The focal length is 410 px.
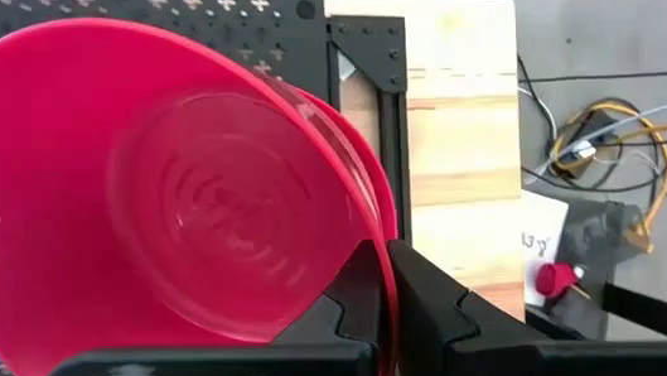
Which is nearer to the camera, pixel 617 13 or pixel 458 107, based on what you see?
pixel 458 107

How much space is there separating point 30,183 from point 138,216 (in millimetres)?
33

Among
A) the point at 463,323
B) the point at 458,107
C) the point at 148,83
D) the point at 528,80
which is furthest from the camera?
the point at 528,80

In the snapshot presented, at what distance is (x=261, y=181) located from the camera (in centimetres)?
14.1

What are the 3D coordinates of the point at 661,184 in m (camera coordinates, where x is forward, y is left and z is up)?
(1.359, -1.141, 0.011)

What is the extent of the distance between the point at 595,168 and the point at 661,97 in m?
0.340

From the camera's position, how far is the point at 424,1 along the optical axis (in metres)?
0.351

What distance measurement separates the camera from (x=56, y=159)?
13.2 centimetres

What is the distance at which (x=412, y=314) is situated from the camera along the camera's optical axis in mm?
77

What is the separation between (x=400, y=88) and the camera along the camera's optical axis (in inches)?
12.96

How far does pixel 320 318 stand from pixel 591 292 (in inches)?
57.36

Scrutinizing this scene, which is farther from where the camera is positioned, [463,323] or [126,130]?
[126,130]

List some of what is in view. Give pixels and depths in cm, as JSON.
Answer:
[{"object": "round red plastic mini bowl", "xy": [191, 206], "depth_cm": 14.7}]

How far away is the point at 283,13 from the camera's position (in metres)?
0.205

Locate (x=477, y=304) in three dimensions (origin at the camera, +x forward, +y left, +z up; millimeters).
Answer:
(68, -24, -20)

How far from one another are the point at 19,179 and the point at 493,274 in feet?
1.143

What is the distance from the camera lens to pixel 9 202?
0.413 feet

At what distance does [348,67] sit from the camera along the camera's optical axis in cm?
33.2
